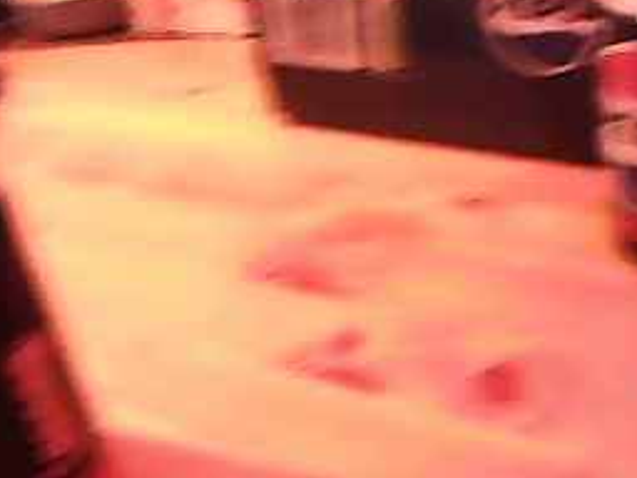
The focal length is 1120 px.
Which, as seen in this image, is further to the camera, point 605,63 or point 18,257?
point 605,63

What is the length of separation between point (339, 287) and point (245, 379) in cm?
6.6

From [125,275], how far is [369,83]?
156 millimetres

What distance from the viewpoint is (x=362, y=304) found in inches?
17.57

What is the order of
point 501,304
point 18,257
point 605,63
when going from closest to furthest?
point 18,257, point 605,63, point 501,304

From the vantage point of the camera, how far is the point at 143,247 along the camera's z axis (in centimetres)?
52.9

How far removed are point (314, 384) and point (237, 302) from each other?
75mm

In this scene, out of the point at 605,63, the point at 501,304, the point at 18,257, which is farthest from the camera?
the point at 501,304

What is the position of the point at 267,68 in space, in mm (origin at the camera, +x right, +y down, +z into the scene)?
(-26, -90, 609)

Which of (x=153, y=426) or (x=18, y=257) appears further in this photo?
(x=153, y=426)

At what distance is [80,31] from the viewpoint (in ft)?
2.76

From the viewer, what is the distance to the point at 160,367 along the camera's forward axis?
0.44 meters

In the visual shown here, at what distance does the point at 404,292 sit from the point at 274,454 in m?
0.10

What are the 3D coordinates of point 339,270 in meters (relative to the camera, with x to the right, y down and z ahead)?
(0.009, 0.013, 0.474)

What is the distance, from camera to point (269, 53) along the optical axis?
0.60 metres

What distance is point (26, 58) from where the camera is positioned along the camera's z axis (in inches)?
32.46

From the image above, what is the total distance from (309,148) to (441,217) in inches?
4.73

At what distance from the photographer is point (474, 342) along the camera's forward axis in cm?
40.8

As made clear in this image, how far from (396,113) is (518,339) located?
19.3 cm

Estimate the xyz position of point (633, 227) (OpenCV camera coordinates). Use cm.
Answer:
(11.6, -0.4, 41.0)

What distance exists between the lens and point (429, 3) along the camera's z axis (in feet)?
1.72

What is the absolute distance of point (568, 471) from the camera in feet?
1.10
